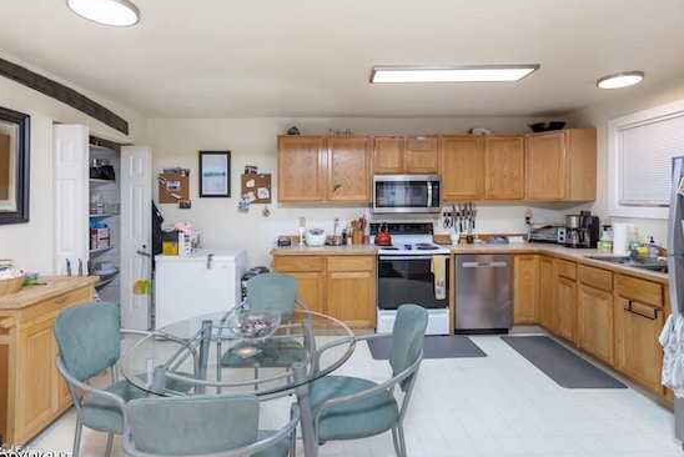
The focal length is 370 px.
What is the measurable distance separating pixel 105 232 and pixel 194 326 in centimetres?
213

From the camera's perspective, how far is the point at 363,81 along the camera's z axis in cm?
292

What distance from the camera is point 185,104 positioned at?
357 centimetres

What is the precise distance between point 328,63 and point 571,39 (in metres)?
1.49

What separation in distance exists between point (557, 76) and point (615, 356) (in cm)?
216

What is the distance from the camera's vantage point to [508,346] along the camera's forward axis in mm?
3611

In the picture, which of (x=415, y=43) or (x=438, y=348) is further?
(x=438, y=348)

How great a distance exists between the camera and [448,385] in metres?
2.86

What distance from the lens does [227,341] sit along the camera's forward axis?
2.12 meters

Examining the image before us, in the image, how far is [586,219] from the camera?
383 centimetres

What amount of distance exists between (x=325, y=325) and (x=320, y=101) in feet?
7.16

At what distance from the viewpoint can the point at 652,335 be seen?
8.27ft

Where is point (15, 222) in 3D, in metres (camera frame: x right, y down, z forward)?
(-2.14, -0.04, 2.39)

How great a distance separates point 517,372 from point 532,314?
39.2 inches

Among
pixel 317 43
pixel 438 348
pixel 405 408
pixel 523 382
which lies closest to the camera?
pixel 405 408

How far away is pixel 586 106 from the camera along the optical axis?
3863 millimetres

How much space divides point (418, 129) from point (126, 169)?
3196 millimetres

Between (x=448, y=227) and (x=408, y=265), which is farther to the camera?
(x=448, y=227)

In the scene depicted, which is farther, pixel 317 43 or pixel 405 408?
pixel 317 43

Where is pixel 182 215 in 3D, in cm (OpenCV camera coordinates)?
(-183, -16, 421)

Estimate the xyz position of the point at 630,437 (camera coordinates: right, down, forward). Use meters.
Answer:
(1.70, 1.22, 2.26)

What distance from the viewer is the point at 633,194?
11.2 ft

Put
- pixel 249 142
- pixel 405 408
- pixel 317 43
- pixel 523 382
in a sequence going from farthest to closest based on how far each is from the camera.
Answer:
pixel 249 142
pixel 523 382
pixel 317 43
pixel 405 408
